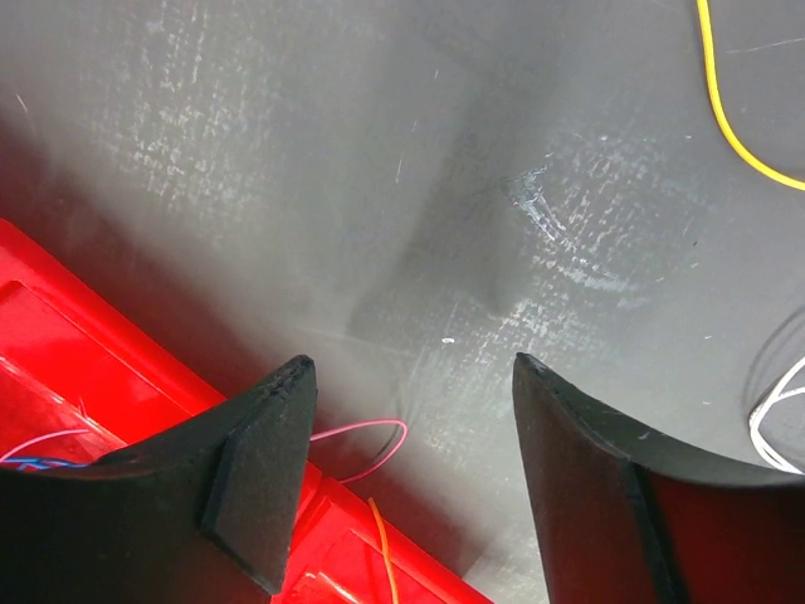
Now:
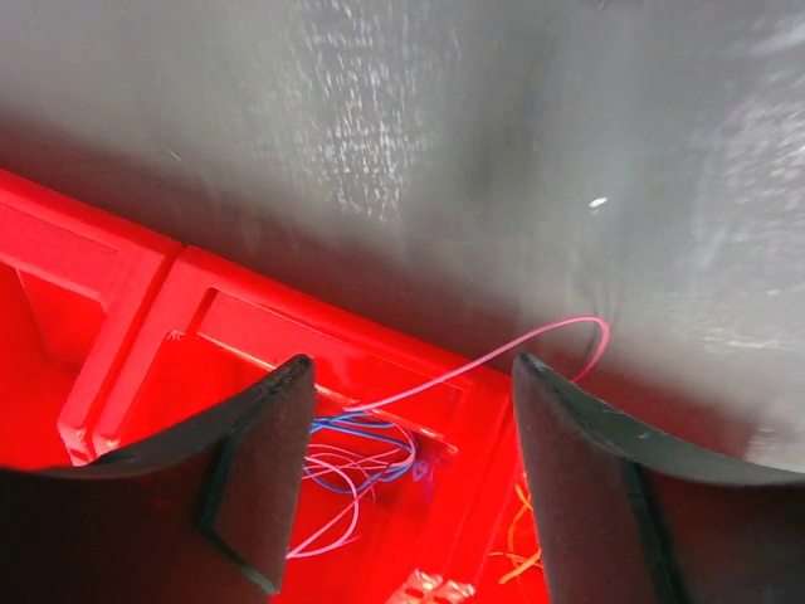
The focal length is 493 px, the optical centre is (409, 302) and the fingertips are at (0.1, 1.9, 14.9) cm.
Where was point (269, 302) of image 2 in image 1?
[81, 311]
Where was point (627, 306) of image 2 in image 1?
[431, 427]
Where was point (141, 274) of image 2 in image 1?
out of view
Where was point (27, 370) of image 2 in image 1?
out of view
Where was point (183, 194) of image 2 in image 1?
[9, 149]
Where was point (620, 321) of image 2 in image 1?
[420, 438]
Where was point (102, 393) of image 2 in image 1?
out of view
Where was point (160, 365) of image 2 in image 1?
out of view
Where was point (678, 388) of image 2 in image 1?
[440, 505]
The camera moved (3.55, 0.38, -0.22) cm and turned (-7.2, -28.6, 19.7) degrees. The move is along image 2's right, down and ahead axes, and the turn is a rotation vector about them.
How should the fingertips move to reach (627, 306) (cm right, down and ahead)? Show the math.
In image 1: (431, 427)
Lens distortion: small
Corrected for the turn = (431, 427) rotated by (7.2, 28.6, -19.7) degrees = (738, 315)
Disparity in x = 738 − 627 = 111 px
Pixels from centre = 738 − 409 = 329 px
Depth = (focal length × move right − pixels from centre × move ahead) ÷ disparity = (493 × 3.55 − 329 × (-0.22)) ÷ 111 = (1750.15 − (-72.38)) ÷ 111 = 1822.53 ÷ 111 = 16.4 cm
Right of the camera = (x − centre x) × depth ÷ focal length = (627 − 409) × 16.4 ÷ 493 = 7.3 cm
Down from the camera = (y − centre y) × depth ÷ focal length = (306 − 302) × 16.4 ÷ 493 = 0.1 cm
Offset = (right, down, depth) − fingertips = (7.3, 0.1, 16.4) − (0.1, 1.9, 14.9) = (7.2, -1.8, 1.5) cm
Between the fingers? no
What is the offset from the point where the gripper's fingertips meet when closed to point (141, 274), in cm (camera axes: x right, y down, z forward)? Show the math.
In image 1: out of view, so can't triangulate
Depth ≈ 16.0 cm
Right of the camera = (x − centre x) × depth ÷ focal length = (141 − 409) × 16.0 ÷ 493 = -8.7 cm
Down from the camera = (y − centre y) × depth ÷ focal length = (274 − 302) × 16.0 ÷ 493 = -0.9 cm
Offset = (right, down, depth) − fingertips = (-8.7, -0.9, 16.0) − (0.1, 1.9, 14.9) = (-8.8, -2.8, 1.1) cm
Between the fingers? no
